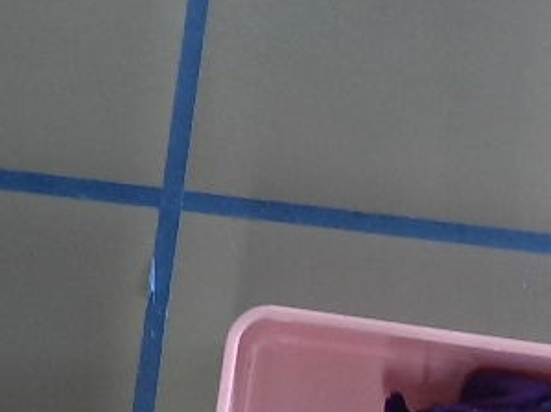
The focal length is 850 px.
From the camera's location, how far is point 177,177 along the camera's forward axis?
15.92 inches

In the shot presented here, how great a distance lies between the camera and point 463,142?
0.411 metres

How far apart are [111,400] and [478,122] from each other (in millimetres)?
217

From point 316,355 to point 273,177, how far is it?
87 millimetres

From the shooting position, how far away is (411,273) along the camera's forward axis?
0.401 metres

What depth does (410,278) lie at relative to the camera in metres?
0.400

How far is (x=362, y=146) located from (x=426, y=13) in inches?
2.84

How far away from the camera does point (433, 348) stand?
355 millimetres

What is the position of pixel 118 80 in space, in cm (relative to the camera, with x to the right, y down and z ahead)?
(-7.4, -5.9, 41.0)

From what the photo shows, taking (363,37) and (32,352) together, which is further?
(363,37)

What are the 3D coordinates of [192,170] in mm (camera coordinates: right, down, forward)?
(-39, -17, 405)

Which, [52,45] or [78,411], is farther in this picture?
[52,45]

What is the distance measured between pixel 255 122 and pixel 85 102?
8.0 cm

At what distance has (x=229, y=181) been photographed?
0.405 m

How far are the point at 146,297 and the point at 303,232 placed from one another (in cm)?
7.9

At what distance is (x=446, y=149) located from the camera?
1.347 feet

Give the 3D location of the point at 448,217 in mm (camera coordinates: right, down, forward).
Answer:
(82, 6, 405)

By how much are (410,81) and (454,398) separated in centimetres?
15.2

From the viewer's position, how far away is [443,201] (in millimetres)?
407

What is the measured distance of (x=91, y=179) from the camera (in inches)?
15.86
